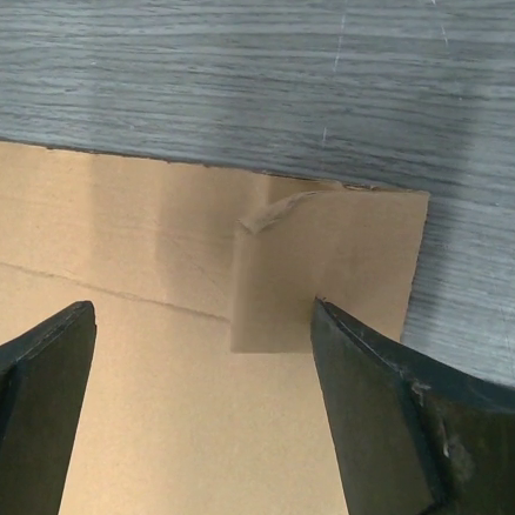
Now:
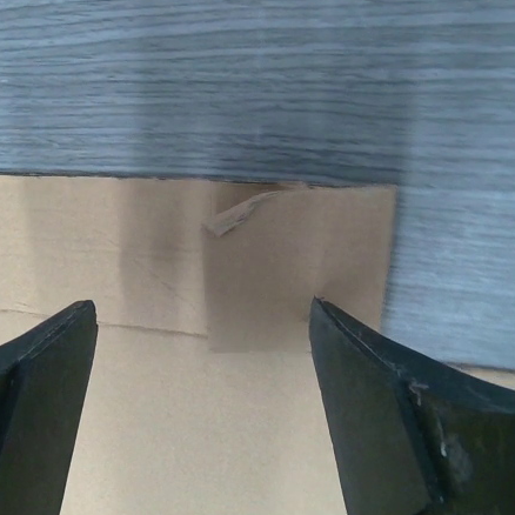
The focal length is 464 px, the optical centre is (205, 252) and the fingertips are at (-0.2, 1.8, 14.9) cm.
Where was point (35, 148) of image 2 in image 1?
[113, 128]
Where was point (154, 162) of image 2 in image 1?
[221, 152]
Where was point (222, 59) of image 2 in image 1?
[300, 60]
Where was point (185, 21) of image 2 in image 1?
[268, 21]
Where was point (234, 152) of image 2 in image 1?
[299, 150]
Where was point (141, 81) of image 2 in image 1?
[219, 75]
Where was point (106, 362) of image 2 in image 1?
[137, 335]
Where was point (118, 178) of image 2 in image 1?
[167, 162]
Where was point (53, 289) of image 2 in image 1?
[97, 260]
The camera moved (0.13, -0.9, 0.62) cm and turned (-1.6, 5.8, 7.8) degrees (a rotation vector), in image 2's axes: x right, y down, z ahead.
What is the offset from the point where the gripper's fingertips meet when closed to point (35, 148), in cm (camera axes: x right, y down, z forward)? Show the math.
Same point in image 1: (113, 128)
Lens distortion: small
With the camera's turn undone = (113, 128) rotated by (1.6, -5.8, -7.8) degrees = (45, 128)
Parallax in y = 128 - 148 = -20 px
Pixels from centre = 128 - 252 = -124 px
Depth = (focal length · move down - pixels from centre · move ahead) / parallax = (464 · (-0.9) - (-124) · 0.62) / (-20) = (-417.6 - (-76.88)) / (-20) = -340.72 / (-20) = 17.0 cm
Right of the camera = (x - centre x) · depth / focal length = (35 - 205) · 17.0 / 464 = -6.2 cm
Down from the camera = (y - centre y) · depth / focal length = (148 - 252) · 17.0 / 464 = -3.8 cm
From the fingertips = (right, down, depth) - fingertips = (-6.2, -3.8, 17.0) - (-0.2, 1.8, 14.9) = (-6.0, -5.6, 2.1) cm
Between the fingers? no
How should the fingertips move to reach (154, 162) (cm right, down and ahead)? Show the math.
Same point in image 1: (221, 152)
Lens distortion: small
With the camera's turn undone = (221, 152) rotated by (1.6, -5.8, -7.8) degrees = (159, 140)
Parallax in y = 140 - 162 = -22 px
Pixels from centre = 140 - 252 = -112 px
Depth = (focal length · move down - pixels from centre · move ahead) / parallax = (464 · (-0.9) - (-112) · 0.62) / (-22) = (-417.6 - (-69.44)) / (-22) = -348.16 / (-22) = 15.8 cm
Right of the camera = (x - centre x) · depth / focal length = (154 - 205) · 15.8 / 464 = -1.7 cm
Down from the camera = (y - centre y) · depth / focal length = (162 - 252) · 15.8 / 464 = -3.1 cm
From the fingertips = (right, down, depth) - fingertips = (-1.7, -3.1, 15.8) - (-0.2, 1.8, 14.9) = (-1.5, -4.9, 0.9) cm
Between the fingers? no
